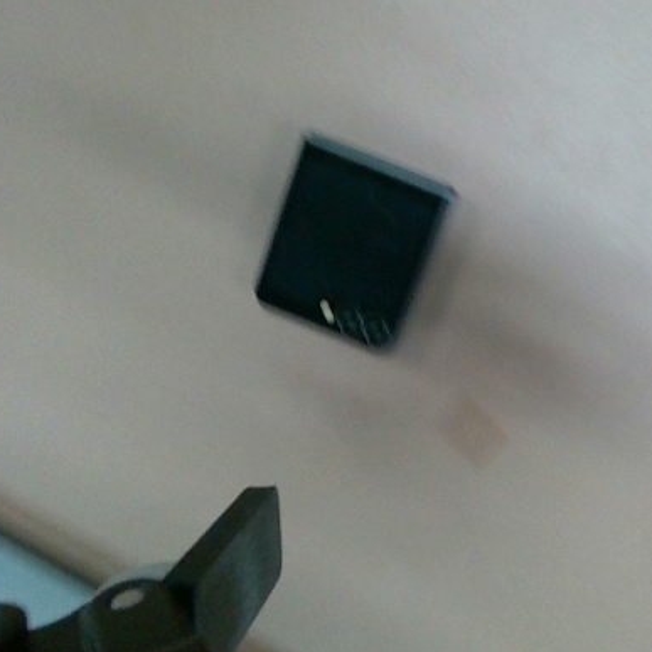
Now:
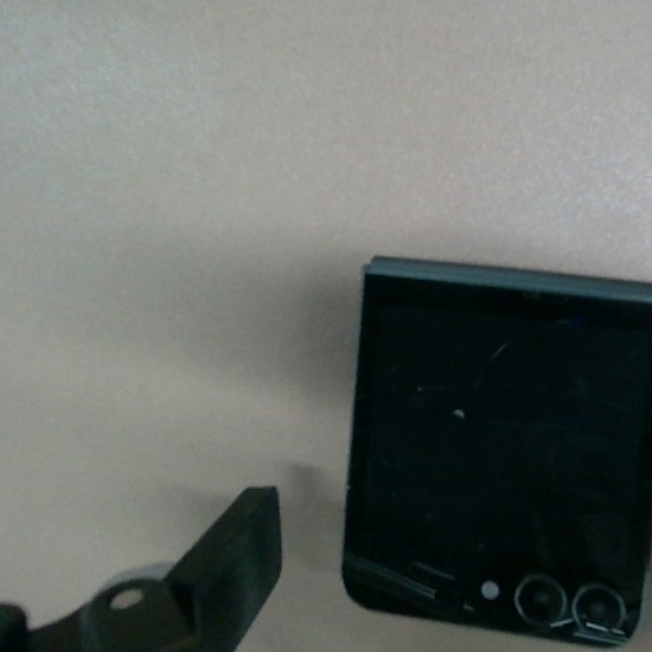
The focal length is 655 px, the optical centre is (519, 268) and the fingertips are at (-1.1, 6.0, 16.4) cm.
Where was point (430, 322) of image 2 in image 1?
[332, 172]
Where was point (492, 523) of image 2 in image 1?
[336, 276]
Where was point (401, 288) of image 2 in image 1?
[322, 155]
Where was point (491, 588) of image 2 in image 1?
[325, 305]
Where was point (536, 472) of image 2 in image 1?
[363, 257]
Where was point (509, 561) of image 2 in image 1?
[339, 295]
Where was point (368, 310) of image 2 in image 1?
[302, 161]
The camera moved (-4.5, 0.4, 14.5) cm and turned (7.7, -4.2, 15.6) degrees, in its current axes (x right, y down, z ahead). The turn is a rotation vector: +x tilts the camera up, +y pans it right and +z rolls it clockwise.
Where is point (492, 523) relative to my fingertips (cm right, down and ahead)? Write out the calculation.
Same point in image 1: (336, 276)
Lens distortion: small
With the camera's turn undone = (336, 276) rotated by (-7.7, 4.2, -15.6) degrees = (405, 405)
Shift in y = 405 - 523 = -118 px
Pixels from centre = 405 - 268 = 137 px
Depth = (focal length * move down - pixels from centre * move ahead) / shift = (655 * 0.4 - 137 * 14.5) / (-118) = (262 - 1986.5) / (-118) = -1724.5 / (-118) = 14.6 cm
Right of the camera = (x - centre x) * depth / focal length = (492 - 519) * 14.6 / 655 = -0.6 cm
Down from the camera = (y - centre y) * depth / focal length = (523 - 268) * 14.6 / 655 = 5.7 cm
From the fingertips = (right, down, depth) - fingertips = (-0.6, 5.7, 14.6) - (-1.1, 6.0, 16.4) = (0.5, -0.3, -1.8) cm
Between the fingers? yes
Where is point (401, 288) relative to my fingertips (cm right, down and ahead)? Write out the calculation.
Same point in image 1: (322, 155)
Lens distortion: small, but there's too little parallax to triangulate reliably
Depth by eye ~ 14.6 cm
Right of the camera = (x - centre x) * depth / focal length = (401 - 519) * 14.6 / 655 = -2.6 cm
Down from the camera = (y - centre y) * depth / focal length = (288 - 268) * 14.6 / 655 = 0.4 cm
From the fingertips = (right, down, depth) - fingertips = (-2.6, 0.4, 14.6) - (-1.1, 6.0, 16.4) = (-1.5, -5.6, -1.8) cm
Between the fingers? no
